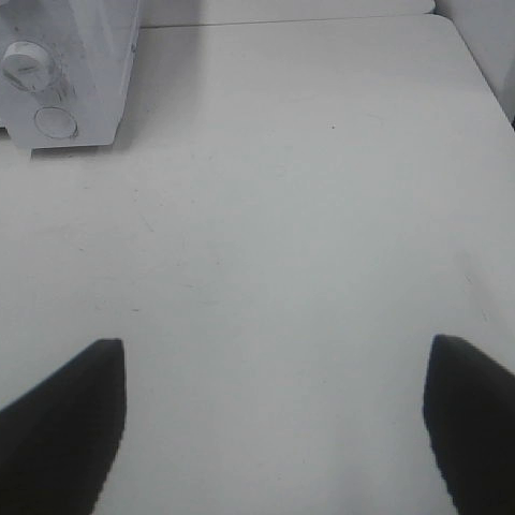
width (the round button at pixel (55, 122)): 3.6cm
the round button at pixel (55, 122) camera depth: 49.1cm
